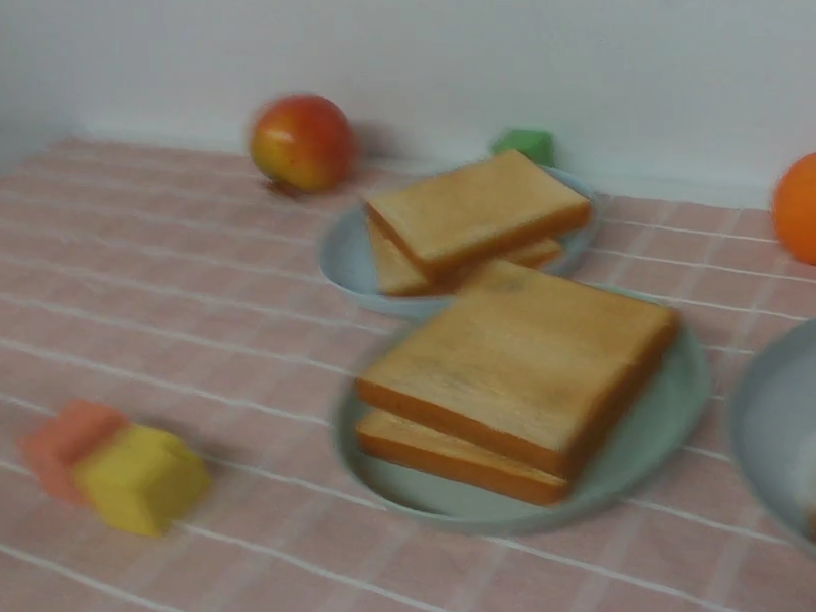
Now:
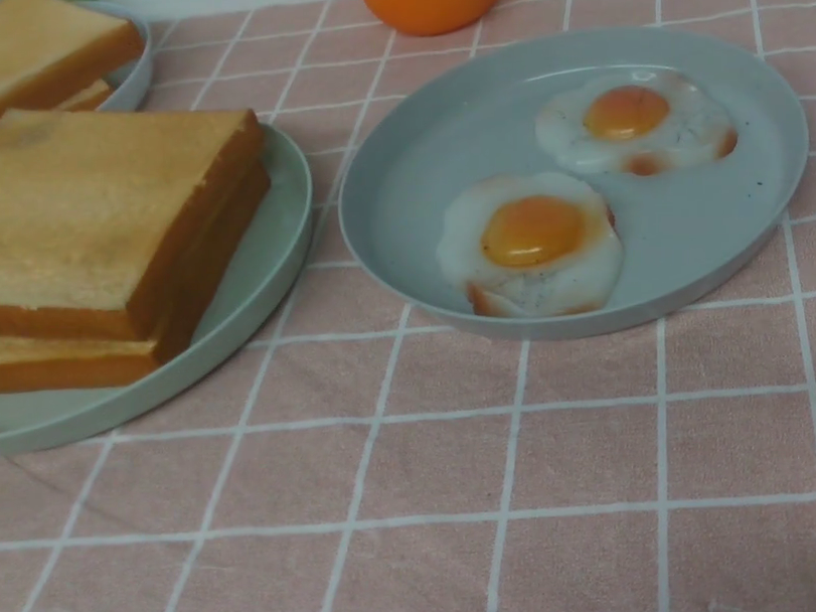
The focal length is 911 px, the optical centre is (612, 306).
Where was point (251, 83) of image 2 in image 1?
[662, 268]
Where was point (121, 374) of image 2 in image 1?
[528, 493]
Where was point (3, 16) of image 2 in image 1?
[496, 170]
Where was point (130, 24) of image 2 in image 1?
[588, 202]
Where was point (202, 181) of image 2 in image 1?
[632, 362]
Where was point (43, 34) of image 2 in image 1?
[523, 194]
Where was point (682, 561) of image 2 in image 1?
out of view
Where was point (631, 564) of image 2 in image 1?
out of view
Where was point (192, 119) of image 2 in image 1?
[627, 304]
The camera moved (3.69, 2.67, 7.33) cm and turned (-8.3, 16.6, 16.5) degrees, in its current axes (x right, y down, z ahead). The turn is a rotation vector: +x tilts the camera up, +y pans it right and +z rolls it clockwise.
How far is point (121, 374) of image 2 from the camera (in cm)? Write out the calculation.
In image 1: (528, 493)
Lens distortion: small
Corrected for the turn = (528, 493) rotated by (8.3, -16.6, -16.5) degrees = (297, 423)
Shift in x = 297 − 121 = 176 px
Pixels from centre = 297 − 612 = -315 px
Depth = (focal length × move right − pixels from centre × move ahead) ÷ shift = (911 × 3.69 − (-315) × 7.33) ÷ 176 = (3361.59 − (-2308.95)) ÷ 176 = 5670.54 ÷ 176 = 32.2 cm
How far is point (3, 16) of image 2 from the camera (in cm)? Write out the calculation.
In image 1: (496, 170)
Lens distortion: small
Corrected for the turn = (496, 170) rotated by (8.3, -16.6, -16.5) degrees = (144, 98)
Shift in x = 144 − 3 = 141 px
Pixels from centre = 144 − 612 = -468 px
Depth = (focal length × move right − pixels from centre × move ahead) ÷ shift = (911 × 3.69 − (-468) × 7.33) ÷ 141 = (3361.59 − (-3430.44)) ÷ 141 = 6792.03 ÷ 141 = 48.2 cm
